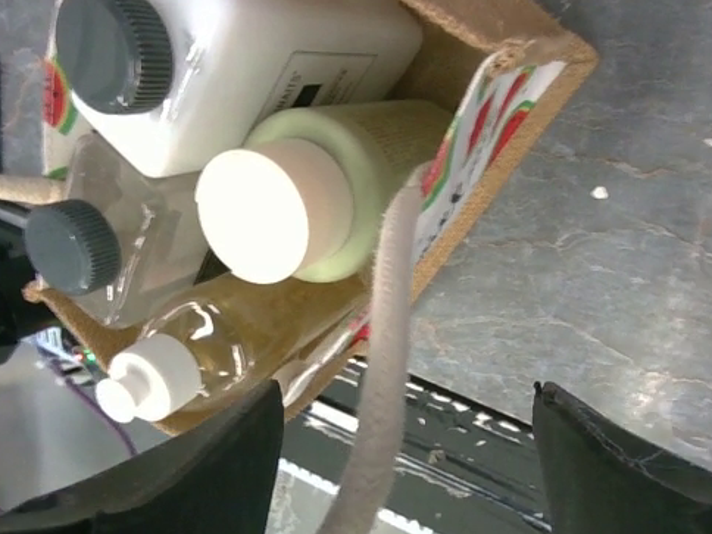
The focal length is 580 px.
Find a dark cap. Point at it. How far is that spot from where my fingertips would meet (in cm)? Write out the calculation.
Where the fingertips would meet: at (406, 402), depth ≈ 14.9 cm
Dark cap: at (114, 47), depth ≈ 16.6 cm
Forward = object depth - fingertip depth = 16.6 - 14.9 = 1.7 cm
Right of the fingertips ≈ -8.6 cm
Down from the fingertips ≈ -10.2 cm
Total distance = sqrt(forward^2 + right^2 + down^2) = sqrt(1.7^2 + (-8.6)^2 + (-10.2)^2) = 13.4 cm
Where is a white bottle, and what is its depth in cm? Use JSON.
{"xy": [172, 74], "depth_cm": 17.7}
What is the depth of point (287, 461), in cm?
46.3
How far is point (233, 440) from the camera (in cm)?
10.5
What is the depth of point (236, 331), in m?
0.23
